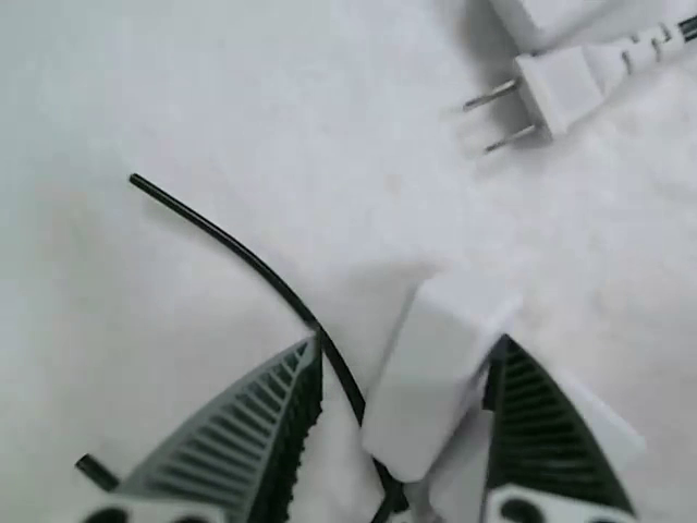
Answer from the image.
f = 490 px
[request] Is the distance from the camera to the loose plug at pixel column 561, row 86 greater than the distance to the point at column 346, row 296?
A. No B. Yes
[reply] A
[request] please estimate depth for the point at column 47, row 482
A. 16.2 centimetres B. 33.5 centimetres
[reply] A
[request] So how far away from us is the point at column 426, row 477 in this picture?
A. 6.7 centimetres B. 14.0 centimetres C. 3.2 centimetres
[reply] B
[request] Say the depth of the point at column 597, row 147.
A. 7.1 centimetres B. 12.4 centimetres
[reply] B
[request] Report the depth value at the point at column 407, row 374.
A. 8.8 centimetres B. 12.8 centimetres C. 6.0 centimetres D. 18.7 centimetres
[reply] B
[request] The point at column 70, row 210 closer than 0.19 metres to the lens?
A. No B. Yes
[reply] B
